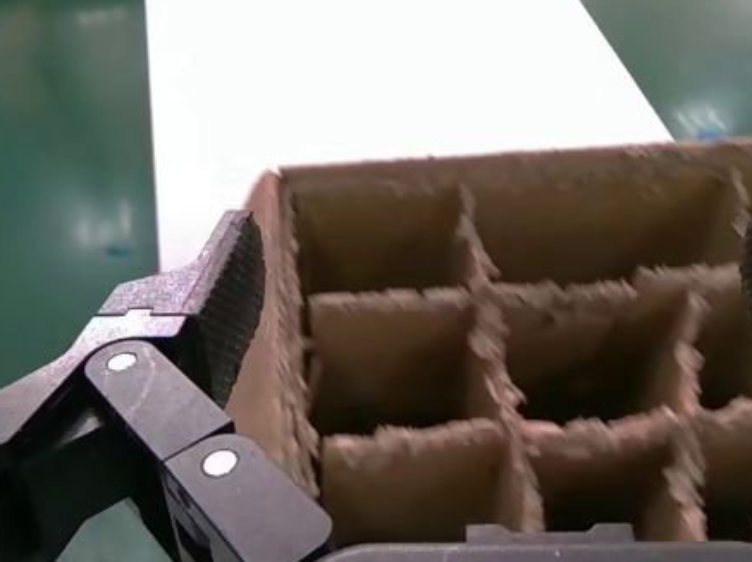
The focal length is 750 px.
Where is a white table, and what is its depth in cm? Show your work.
Position in the image: (369, 48)
Endpoints: (151, 117), (583, 8)
Span in the image = √((583 − 151)² + (117 − 8)²) = 446 px
Physical span ≈ 57.8 cm
Distance = focal length × physical span ÷ span in the image = 750 × 57.8 ÷ 446 = 97.2 cm
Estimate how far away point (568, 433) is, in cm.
35.7
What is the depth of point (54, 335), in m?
1.472
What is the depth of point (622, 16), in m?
2.379
